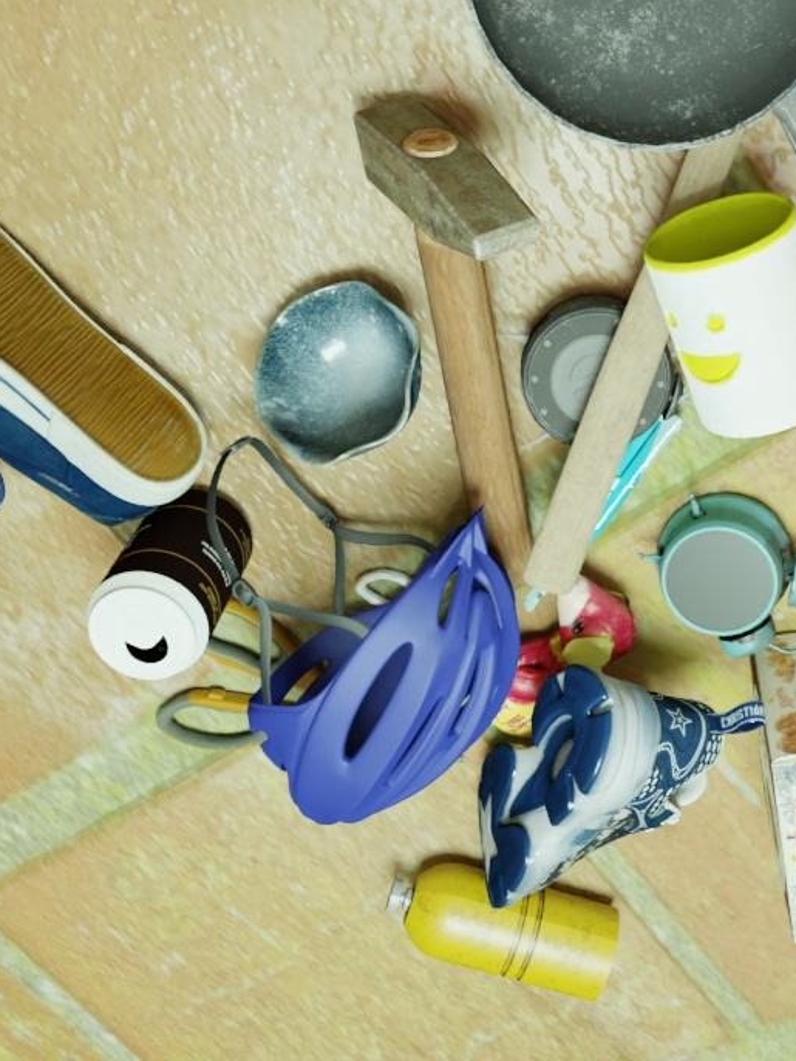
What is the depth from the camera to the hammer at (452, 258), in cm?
82.5
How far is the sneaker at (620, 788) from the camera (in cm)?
93.9
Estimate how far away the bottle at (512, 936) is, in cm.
103.5
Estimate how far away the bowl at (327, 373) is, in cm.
84.2
